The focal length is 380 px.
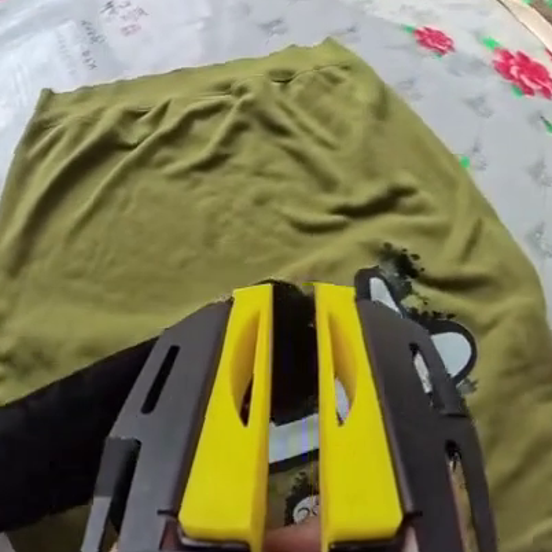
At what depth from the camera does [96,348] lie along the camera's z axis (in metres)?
0.355

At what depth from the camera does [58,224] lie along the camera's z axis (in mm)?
415

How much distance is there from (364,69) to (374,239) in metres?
0.275

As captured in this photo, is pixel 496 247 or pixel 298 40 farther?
pixel 298 40

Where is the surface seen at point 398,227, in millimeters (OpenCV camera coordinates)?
(142, -57, 431)

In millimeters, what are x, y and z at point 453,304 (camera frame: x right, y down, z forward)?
(199, 30, 404)

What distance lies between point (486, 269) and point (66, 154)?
537mm

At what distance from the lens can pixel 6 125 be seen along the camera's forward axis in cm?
47.1

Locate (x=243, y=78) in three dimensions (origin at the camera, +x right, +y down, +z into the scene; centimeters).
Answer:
(-4.4, -27.7, 50.2)

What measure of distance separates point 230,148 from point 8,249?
29.7 cm

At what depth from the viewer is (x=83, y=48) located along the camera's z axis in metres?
0.535

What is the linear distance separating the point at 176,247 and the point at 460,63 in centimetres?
58.0

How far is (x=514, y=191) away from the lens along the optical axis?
0.489 m

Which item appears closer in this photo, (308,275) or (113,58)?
(308,275)

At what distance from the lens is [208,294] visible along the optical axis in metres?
0.401

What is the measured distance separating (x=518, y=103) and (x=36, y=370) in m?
0.812

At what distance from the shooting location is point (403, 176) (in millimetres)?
459

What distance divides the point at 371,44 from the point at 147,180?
437 millimetres

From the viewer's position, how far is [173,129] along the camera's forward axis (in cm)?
46.2

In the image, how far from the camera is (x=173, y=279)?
0.406m

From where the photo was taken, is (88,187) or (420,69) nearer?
(88,187)
